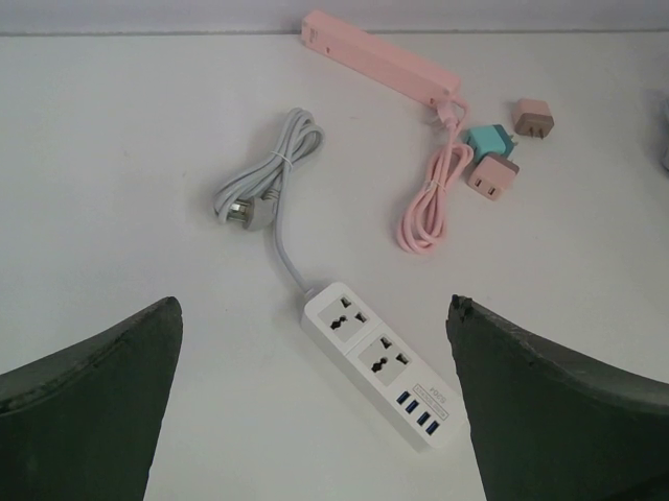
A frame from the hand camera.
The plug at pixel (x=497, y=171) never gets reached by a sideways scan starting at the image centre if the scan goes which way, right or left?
left

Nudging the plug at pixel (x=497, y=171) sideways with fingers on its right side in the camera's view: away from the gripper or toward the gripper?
toward the gripper

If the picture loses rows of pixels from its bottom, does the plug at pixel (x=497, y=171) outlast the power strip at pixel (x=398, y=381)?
yes

